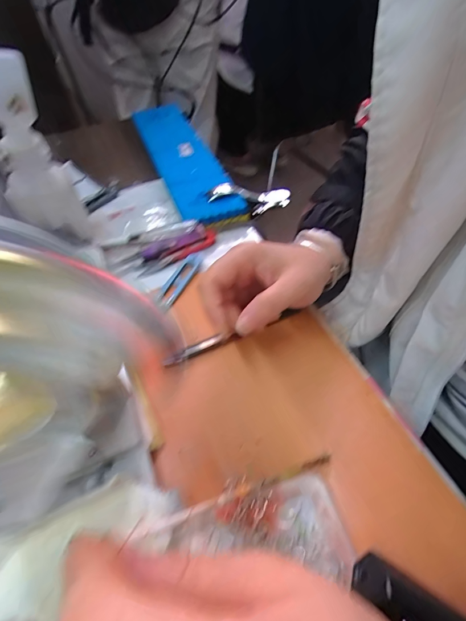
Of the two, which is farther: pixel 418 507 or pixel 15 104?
pixel 15 104

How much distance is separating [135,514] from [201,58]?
1.084 meters

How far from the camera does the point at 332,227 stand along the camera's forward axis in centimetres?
29.9

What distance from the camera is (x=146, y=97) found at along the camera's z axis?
0.989m

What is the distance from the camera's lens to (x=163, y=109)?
578 mm

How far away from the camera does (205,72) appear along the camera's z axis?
934 mm

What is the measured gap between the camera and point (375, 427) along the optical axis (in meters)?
0.249

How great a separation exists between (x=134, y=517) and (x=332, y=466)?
13.5 centimetres

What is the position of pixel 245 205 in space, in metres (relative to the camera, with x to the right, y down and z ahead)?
(0.015, -0.128, 0.400)

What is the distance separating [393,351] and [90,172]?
0.589 metres

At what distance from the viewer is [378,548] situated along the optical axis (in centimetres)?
20.0

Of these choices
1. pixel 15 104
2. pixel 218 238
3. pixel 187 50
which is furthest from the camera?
pixel 187 50

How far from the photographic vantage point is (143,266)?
0.368 m

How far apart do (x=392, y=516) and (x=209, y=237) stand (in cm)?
30.9

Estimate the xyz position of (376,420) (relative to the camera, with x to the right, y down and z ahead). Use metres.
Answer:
(0.111, 0.085, 0.252)

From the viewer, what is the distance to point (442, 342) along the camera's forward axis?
0.228 m

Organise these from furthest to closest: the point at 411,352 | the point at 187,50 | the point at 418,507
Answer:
the point at 187,50, the point at 411,352, the point at 418,507

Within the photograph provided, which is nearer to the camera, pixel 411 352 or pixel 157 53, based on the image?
pixel 411 352

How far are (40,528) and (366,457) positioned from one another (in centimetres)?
21.8

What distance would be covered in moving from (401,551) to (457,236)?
196 millimetres

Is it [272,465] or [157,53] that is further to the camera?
[157,53]

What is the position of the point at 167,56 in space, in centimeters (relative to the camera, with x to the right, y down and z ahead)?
(-17.5, -68.2, 87.3)

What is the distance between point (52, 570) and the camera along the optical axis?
0.626ft
